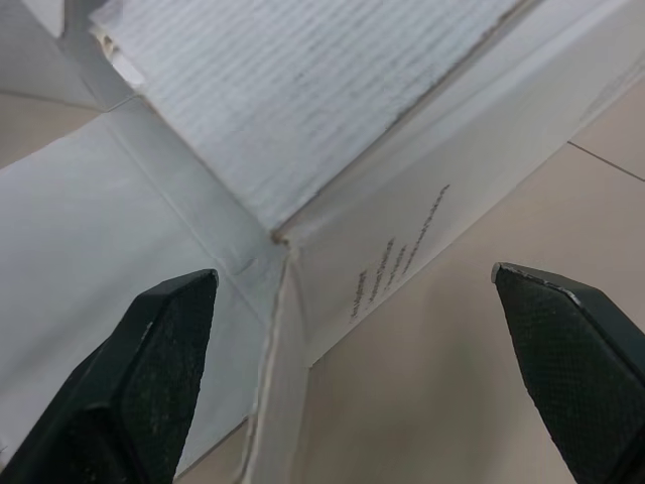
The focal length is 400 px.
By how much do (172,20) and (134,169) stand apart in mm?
112

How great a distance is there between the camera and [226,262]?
0.14 metres

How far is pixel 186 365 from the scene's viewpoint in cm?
7.7

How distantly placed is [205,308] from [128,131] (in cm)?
12.3

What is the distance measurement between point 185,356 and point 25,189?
139mm

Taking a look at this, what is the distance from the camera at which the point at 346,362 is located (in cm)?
12.1

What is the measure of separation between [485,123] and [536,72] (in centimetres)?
1.4

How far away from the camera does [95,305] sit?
13.6cm

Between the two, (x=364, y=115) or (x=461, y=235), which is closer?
(x=364, y=115)

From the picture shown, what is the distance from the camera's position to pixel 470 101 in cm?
6.5

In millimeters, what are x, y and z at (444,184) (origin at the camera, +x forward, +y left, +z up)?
(86, -26, 14)

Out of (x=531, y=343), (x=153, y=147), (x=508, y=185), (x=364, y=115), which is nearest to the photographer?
(x=364, y=115)

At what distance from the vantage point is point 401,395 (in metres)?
0.11

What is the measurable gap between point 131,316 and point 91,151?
13.5 centimetres

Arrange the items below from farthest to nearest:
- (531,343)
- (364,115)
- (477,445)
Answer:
(477,445), (531,343), (364,115)

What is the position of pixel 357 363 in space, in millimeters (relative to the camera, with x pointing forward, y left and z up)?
(120, -10, -36)

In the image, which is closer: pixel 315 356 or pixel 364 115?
pixel 364 115

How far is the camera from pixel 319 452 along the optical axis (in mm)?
108

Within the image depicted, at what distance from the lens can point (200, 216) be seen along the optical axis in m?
0.15

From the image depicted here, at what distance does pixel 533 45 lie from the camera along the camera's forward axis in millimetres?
67

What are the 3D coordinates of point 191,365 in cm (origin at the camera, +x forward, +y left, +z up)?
(8.1, 2.7, -2.5)

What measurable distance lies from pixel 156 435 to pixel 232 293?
74mm

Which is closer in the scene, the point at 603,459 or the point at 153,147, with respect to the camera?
the point at 603,459
